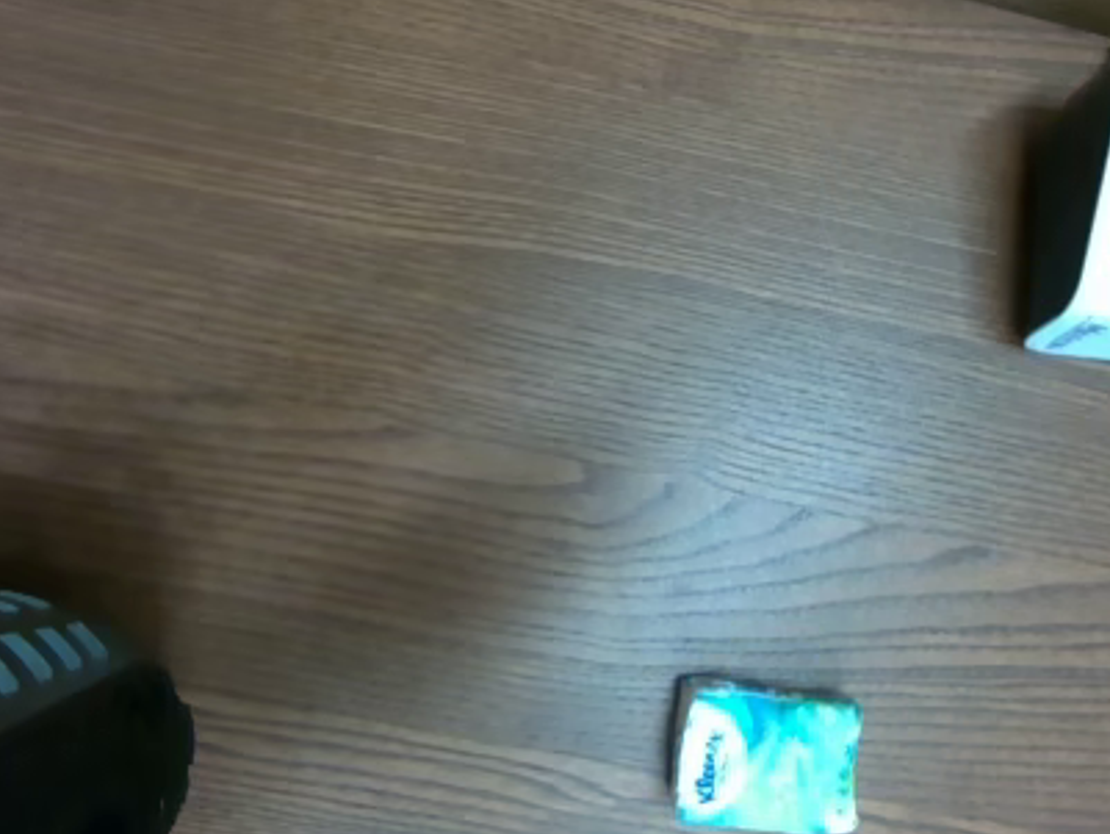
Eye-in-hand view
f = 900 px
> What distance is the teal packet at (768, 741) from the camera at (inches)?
I'd estimate 14.3 in.
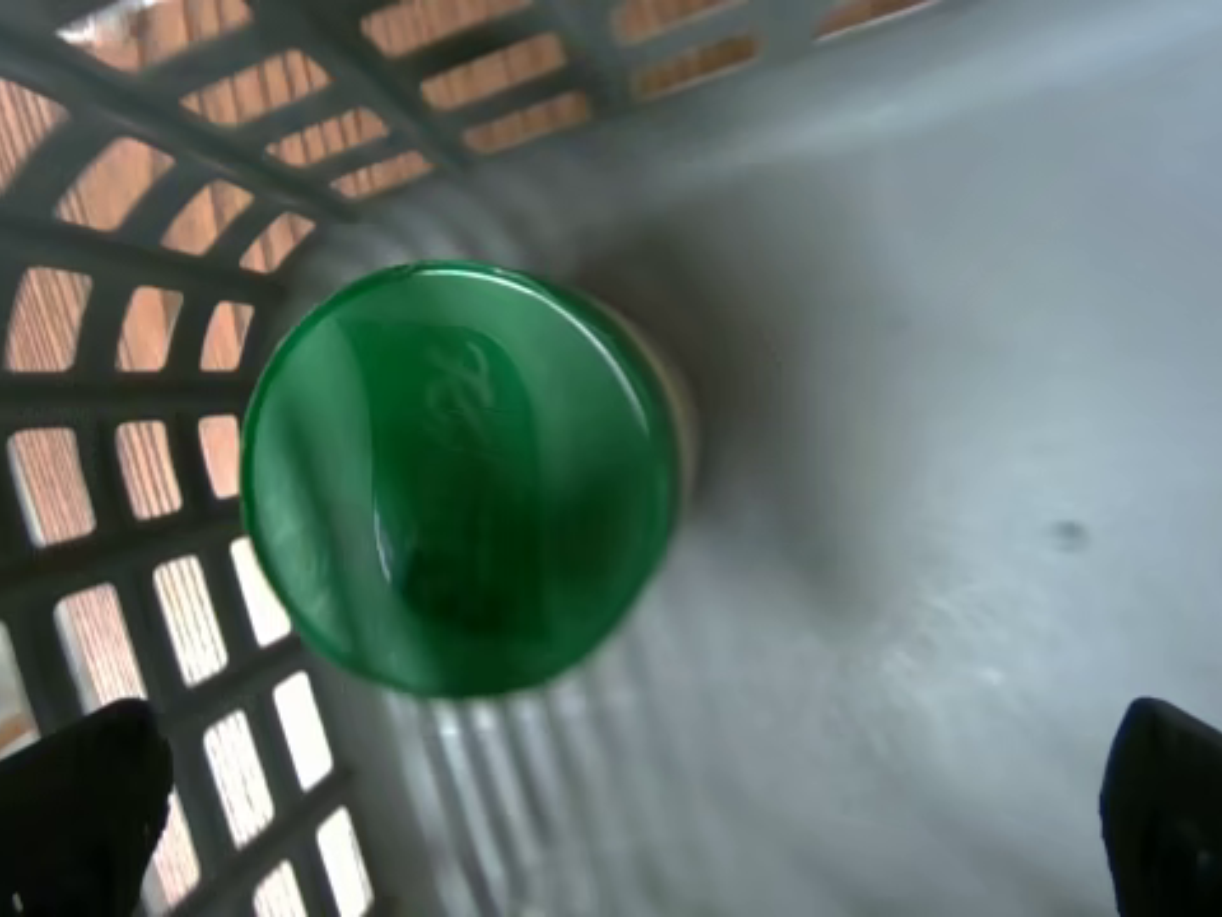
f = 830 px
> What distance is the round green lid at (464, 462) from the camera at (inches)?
I'd estimate 4.7 in.
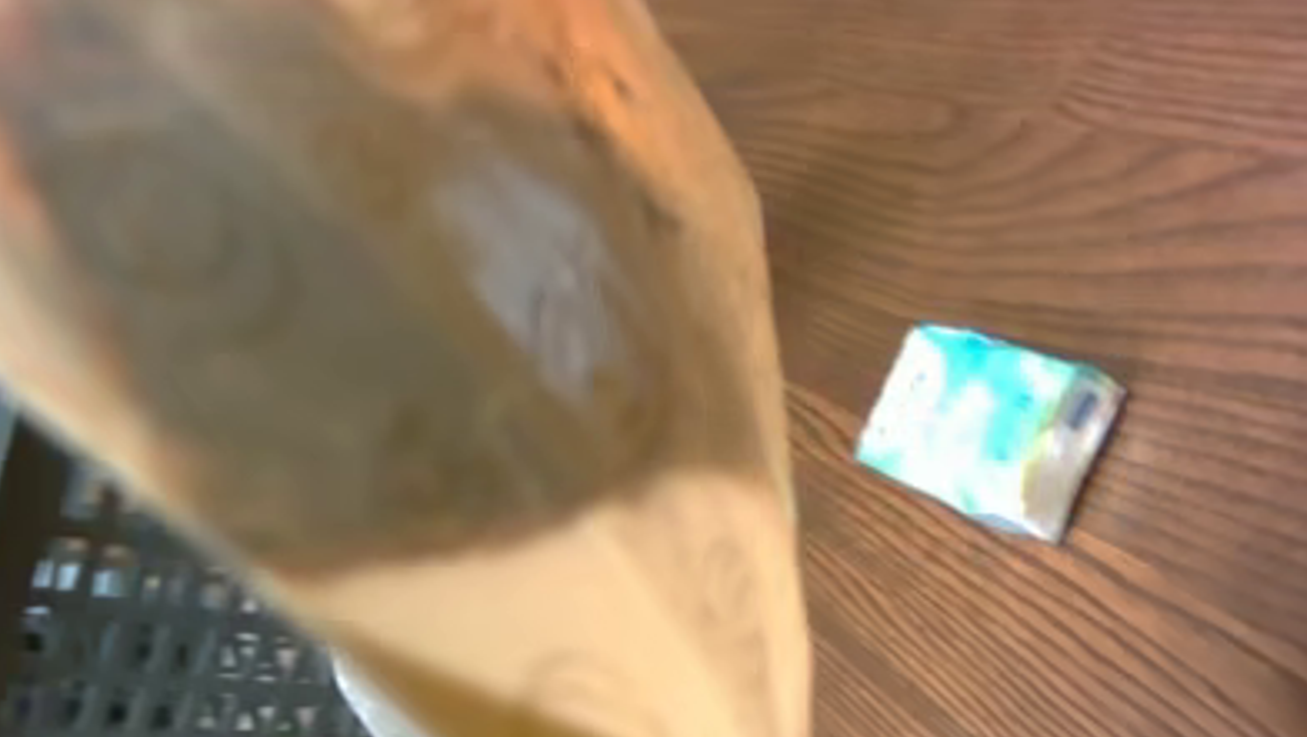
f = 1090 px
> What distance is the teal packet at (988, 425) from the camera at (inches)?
I'd estimate 13.3 in.
